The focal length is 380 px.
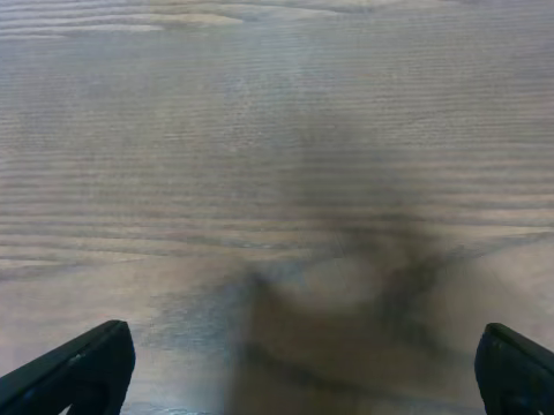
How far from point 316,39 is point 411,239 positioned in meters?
0.158

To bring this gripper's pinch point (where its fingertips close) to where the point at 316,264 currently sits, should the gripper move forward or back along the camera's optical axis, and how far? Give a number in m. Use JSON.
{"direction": "forward", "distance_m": 0.097}

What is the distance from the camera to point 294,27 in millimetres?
271

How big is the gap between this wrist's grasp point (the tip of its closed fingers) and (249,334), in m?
0.092

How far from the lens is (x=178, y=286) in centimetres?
19.6

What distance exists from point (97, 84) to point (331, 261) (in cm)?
20.3

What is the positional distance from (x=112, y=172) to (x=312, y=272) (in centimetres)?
13.5

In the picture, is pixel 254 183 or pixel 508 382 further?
pixel 254 183

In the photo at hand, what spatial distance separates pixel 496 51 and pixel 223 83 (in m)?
0.185

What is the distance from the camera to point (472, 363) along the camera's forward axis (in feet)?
0.535

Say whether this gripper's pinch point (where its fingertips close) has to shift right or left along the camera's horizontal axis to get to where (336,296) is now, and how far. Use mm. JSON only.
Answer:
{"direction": "right", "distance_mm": 24}

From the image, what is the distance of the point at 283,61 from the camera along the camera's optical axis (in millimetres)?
257

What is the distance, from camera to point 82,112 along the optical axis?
10.07 inches

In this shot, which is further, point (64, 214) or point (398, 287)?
point (64, 214)

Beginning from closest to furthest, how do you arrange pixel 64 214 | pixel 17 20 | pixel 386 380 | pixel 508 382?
pixel 508 382, pixel 386 380, pixel 64 214, pixel 17 20

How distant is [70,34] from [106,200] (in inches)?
6.11

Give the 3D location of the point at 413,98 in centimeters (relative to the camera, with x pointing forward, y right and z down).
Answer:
(23.1, 8.6, -6.9)

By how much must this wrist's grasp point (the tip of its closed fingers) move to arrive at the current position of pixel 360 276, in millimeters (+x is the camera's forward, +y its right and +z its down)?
(92, 37, 1)

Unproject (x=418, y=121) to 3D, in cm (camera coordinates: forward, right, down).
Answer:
(22.3, 8.6, -5.2)

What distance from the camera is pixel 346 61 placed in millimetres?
251

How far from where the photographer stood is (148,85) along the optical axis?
0.854 ft

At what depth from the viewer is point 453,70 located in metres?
0.238

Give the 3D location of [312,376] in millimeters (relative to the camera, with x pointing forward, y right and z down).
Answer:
(170, 16, 77)

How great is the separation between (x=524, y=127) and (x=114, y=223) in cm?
24.5

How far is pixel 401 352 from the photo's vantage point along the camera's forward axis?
169 mm

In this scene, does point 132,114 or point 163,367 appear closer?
point 163,367

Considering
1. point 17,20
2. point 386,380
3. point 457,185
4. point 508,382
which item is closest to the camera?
point 508,382
